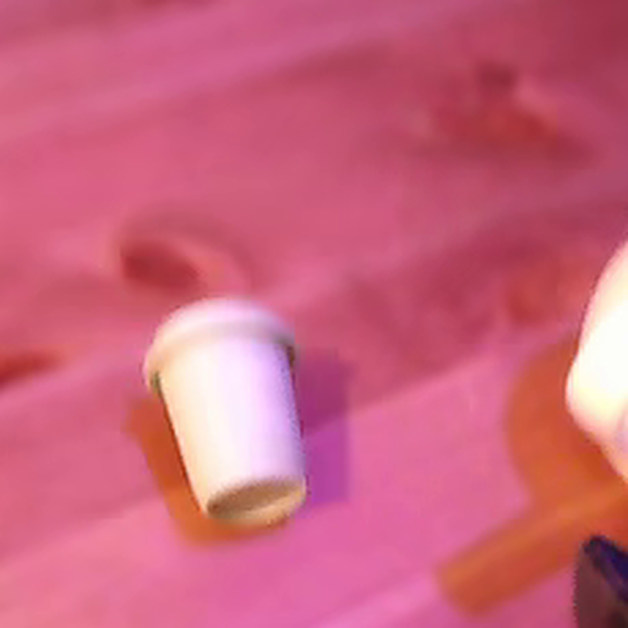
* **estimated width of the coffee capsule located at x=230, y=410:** 2.8 centimeters
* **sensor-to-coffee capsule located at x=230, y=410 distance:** 26.3 centimeters
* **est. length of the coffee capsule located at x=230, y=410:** 5.0 centimeters
